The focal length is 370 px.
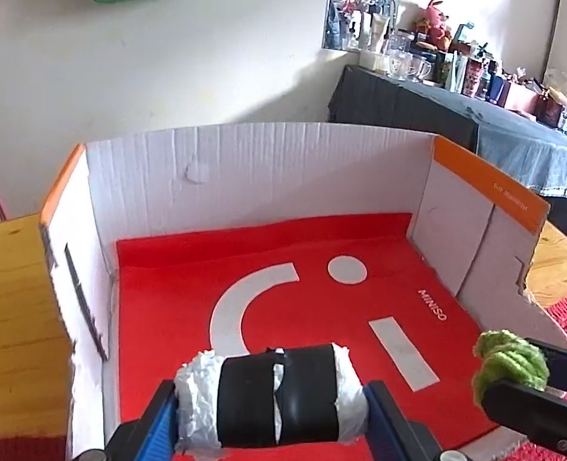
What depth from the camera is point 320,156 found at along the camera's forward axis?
0.28 m

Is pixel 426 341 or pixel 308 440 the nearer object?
pixel 308 440

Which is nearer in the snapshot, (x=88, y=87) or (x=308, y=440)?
(x=308, y=440)

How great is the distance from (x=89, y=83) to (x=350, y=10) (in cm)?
93.4

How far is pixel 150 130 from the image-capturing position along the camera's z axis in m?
1.21

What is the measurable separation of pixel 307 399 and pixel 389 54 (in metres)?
1.36

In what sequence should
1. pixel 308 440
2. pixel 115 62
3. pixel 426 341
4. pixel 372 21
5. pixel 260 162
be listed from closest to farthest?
pixel 308 440 < pixel 426 341 < pixel 260 162 < pixel 115 62 < pixel 372 21

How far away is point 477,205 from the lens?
0.26 m

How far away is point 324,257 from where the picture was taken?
0.31 m

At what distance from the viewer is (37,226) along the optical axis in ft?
1.10

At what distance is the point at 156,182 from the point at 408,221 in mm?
224

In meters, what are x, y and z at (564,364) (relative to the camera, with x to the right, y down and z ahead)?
(0.124, 0.052, 0.120)

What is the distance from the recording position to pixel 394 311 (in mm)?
263

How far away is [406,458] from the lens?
7.2 cm

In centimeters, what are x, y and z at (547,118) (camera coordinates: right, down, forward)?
(112.6, -53.6, 125.3)

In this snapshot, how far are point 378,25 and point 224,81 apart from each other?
1.967ft

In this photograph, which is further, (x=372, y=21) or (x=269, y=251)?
(x=372, y=21)

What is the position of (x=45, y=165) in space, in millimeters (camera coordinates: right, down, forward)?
(-838, -266, 1116)

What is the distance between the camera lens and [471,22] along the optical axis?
125.1 centimetres

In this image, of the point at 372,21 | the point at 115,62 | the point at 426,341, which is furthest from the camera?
the point at 372,21

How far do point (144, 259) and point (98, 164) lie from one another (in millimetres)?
83

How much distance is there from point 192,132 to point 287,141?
70mm

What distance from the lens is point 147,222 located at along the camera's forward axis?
10.31 inches
